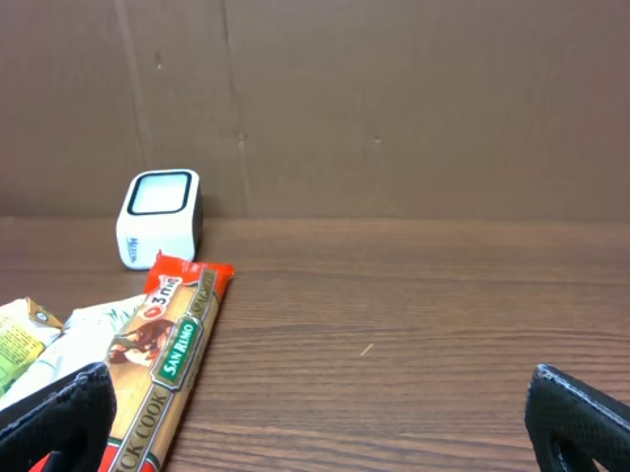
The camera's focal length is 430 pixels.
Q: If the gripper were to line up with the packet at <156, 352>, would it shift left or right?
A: left
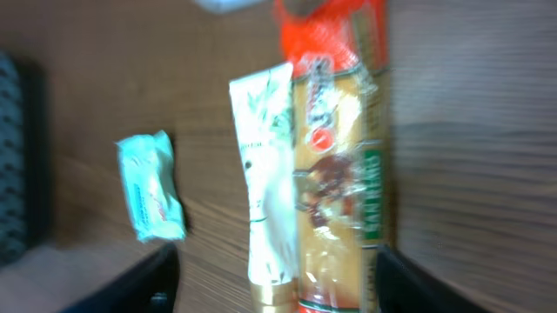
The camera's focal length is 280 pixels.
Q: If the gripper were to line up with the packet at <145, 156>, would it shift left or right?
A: left
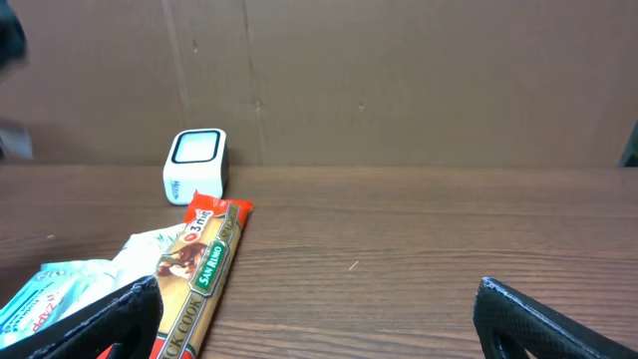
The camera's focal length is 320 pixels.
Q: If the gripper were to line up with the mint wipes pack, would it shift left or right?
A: left
